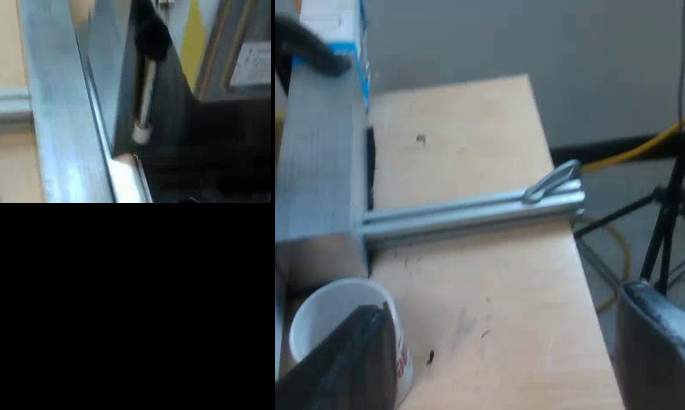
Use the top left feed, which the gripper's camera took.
Q: Is the espresso machine at (256,31) in excess of 10 centimetres from the lens?
A: Yes
Q: Depth order question: does the surface at (228,83) come after the aluminium bar at (62,143) going away from the camera?
A: No
Q: Could you estimate how far the surface at (236,113) is from the camera? Answer in cm.
A: 44.7 centimetres
